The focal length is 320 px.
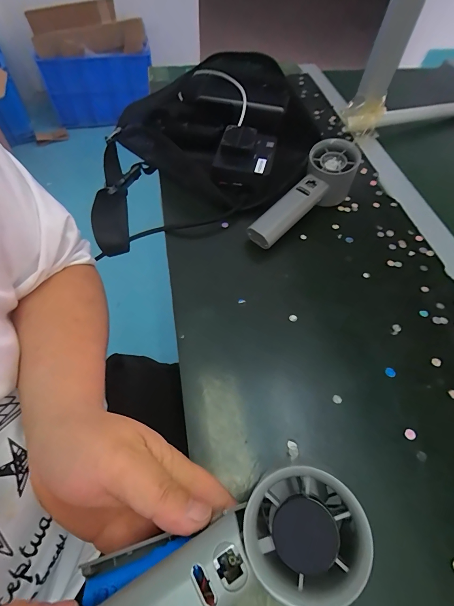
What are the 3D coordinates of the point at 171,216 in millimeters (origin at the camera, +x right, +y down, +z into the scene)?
(-67, -105, 385)

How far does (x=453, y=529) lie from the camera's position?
0.220 meters

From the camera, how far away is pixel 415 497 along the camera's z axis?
230 mm

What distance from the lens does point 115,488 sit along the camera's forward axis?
0.163m

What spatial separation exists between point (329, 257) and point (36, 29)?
228.0 centimetres

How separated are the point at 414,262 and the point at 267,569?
1.095ft

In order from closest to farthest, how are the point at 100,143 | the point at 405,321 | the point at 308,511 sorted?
the point at 308,511, the point at 405,321, the point at 100,143

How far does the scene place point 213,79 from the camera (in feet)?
1.499

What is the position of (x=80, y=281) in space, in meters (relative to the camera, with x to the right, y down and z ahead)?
(-0.151, -0.023, 0.325)

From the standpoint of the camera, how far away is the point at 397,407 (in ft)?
0.871

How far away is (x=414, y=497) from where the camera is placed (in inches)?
9.04

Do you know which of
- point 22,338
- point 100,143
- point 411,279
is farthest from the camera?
point 100,143

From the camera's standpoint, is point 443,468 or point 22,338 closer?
point 443,468

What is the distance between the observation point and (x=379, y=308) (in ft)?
1.055

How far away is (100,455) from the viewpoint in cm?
17.0

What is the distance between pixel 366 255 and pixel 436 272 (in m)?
0.077

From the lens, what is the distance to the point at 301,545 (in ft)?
0.467

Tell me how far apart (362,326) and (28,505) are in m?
0.323

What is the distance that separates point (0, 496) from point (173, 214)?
31.3cm

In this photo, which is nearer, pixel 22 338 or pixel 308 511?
pixel 308 511

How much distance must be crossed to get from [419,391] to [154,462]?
0.749 feet

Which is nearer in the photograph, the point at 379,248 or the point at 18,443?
the point at 18,443

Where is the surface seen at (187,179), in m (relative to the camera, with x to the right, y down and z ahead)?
(-0.050, -0.156, 0.400)
